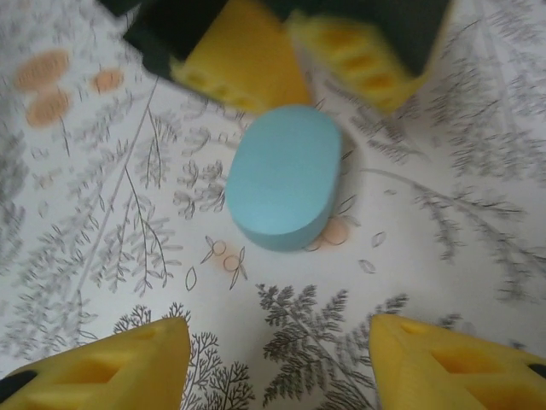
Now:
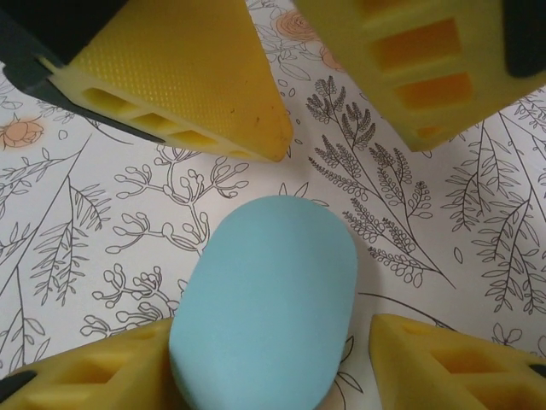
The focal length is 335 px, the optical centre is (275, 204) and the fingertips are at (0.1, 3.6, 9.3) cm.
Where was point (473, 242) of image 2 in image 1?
[449, 132]
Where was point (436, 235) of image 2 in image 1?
[421, 128]
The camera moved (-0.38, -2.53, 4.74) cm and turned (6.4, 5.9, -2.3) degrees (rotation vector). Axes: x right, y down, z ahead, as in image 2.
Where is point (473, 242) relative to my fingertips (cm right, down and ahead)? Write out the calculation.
Match in image 1: (449, 132)
Lens distortion: small
Without the rotation = (449, 132) rotated by (-6.4, -5.9, 2.3) degrees = (407, 179)
Disparity in x = 407 - 473 = -66 px
Pixels from centre = 407 - 275 = 132 px
Depth = (focal length * move right - pixels from centre * move ahead) / disparity = (335 * (-0.38) - 132 * 4.74) / (-66) = (-127.3 - 625.68) / (-66) = -752.98 / (-66) = 11.4 cm
Right of the camera = (x - centre x) * depth / focal length = (473 - 275) * 11.4 / 335 = 6.7 cm
Down from the camera = (y - centre y) * depth / focal length = (242 - 204) * 11.4 / 335 = 1.3 cm
From the fingertips = (right, down, depth) - fingertips = (6.7, 1.3, 11.4) - (0.1, 3.6, 9.3) = (6.6, -2.3, 2.1) cm
Would the fingertips close on that exact spot? no
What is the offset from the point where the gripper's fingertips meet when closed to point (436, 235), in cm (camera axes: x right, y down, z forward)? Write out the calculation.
Match in image 1: (421, 128)
Lens distortion: small
Without the rotation = (421, 128) rotated by (-6.4, -5.9, 2.3) degrees = (381, 174)
Disparity in y = 174 - 235 = -61 px
Pixels from centre = 174 - 204 = -30 px
Depth = (focal length * move down - pixels from centre * move ahead) / disparity = (335 * (-2.53) - (-30) * 4.74) / (-61) = (-847.55 - (-142.2)) / (-61) = -705.35 / (-61) = 11.6 cm
Right of the camera = (x - centre x) * depth / focal length = (436 - 275) * 11.6 / 335 = 5.6 cm
Down from the camera = (y - centre y) * depth / focal length = (235 - 204) * 11.6 / 335 = 1.1 cm
From the fingertips = (right, down, depth) - fingertips = (5.6, 1.1, 11.6) - (0.1, 3.6, 9.3) = (5.5, -2.5, 2.3) cm
Would the fingertips close on that exact spot? no
